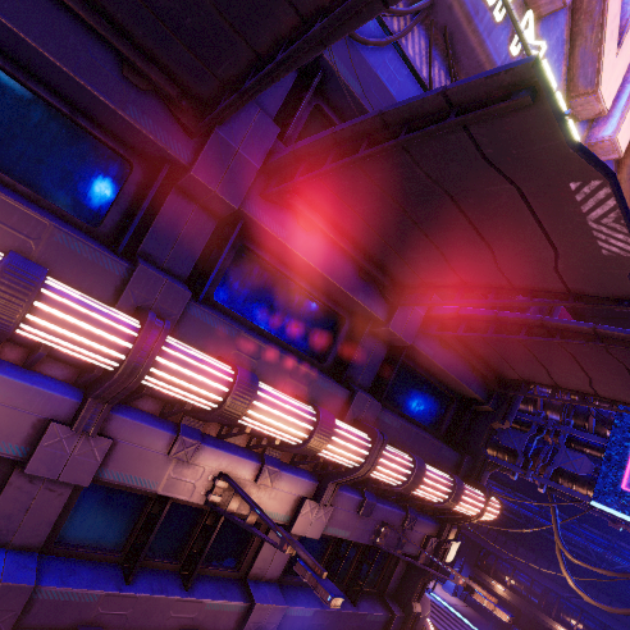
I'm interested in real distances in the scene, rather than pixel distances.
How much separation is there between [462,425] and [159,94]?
10631mm

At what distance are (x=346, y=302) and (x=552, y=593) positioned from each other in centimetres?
3664

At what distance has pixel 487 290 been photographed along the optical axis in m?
7.38

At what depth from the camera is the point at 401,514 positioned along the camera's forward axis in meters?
10.2

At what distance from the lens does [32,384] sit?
5.14m

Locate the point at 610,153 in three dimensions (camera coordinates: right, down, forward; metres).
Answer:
(7.02, -3.81, 10.61)

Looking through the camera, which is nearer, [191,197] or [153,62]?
[153,62]

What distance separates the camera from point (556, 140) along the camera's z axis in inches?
158

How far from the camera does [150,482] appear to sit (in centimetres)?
623

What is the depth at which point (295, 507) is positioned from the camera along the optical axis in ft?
26.6

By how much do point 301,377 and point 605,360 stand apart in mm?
5668

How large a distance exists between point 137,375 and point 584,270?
5.98m

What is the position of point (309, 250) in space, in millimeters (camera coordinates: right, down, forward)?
(-130, -1139, 7559)

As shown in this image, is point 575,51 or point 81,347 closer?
point 81,347

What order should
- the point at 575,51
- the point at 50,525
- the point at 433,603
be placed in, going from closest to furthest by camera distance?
the point at 50,525
the point at 575,51
the point at 433,603

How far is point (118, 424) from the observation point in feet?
19.1

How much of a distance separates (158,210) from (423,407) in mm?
8459

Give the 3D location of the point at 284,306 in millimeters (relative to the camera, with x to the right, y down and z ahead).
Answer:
(-628, -136, 8229)

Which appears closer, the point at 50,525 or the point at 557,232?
the point at 557,232

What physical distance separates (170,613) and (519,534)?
41176 millimetres

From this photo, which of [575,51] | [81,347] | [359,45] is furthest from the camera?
[575,51]

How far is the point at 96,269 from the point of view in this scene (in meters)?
5.49

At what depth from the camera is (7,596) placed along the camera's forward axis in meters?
5.05
